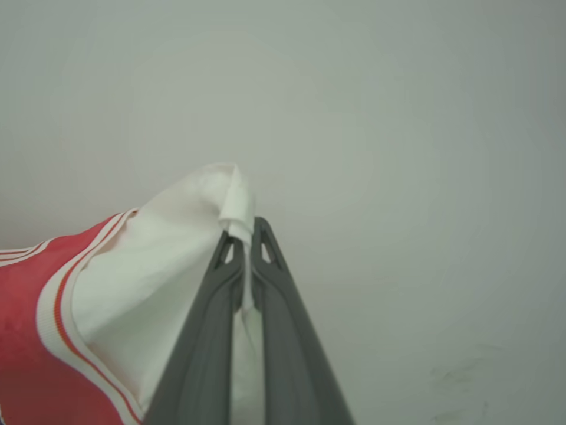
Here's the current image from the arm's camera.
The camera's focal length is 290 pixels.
viewer distance to the spot at column 348, row 97: 28.5 cm
the spot at column 516, row 108 distance from lens: 29.4 cm
the spot at column 531, row 258 z-depth: 37.3 cm
